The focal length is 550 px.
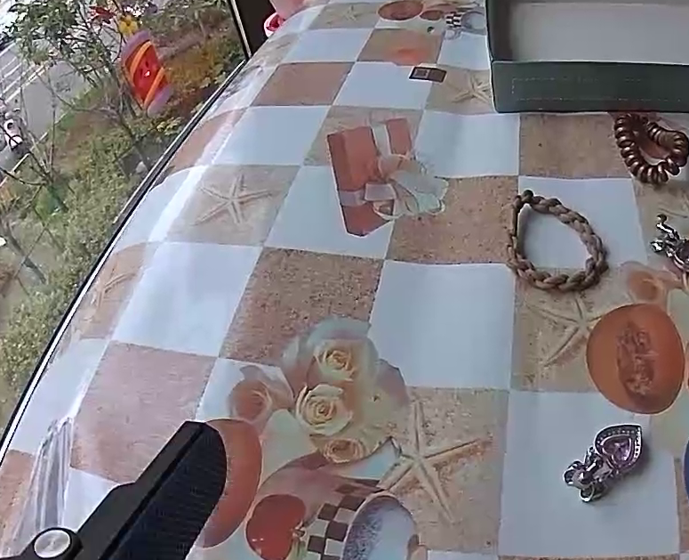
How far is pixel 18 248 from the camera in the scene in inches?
34.57

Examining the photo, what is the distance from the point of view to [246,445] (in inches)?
8.23

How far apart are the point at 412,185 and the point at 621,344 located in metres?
0.145

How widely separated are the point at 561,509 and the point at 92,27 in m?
1.054

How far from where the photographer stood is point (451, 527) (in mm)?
174

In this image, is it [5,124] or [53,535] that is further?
[5,124]

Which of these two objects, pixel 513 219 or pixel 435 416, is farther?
pixel 513 219

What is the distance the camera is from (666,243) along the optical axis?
0.740 feet

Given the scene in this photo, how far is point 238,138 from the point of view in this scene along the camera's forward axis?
354 mm

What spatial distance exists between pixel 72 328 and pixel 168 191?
0.106 metres

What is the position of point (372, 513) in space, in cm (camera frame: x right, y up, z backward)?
(0.7, -8.3, -18.4)

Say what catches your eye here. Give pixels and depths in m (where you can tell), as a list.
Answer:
- braided brown band [556,242]
- purple heart charm [604,460]: 0.170 m

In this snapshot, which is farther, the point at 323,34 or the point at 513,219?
the point at 323,34

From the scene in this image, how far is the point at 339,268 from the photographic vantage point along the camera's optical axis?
26.4 cm

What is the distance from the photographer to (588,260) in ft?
0.759

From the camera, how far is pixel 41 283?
93.2 cm

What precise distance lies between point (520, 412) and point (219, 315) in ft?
0.469

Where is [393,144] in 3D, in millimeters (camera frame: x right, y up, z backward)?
(28, 81, -324)
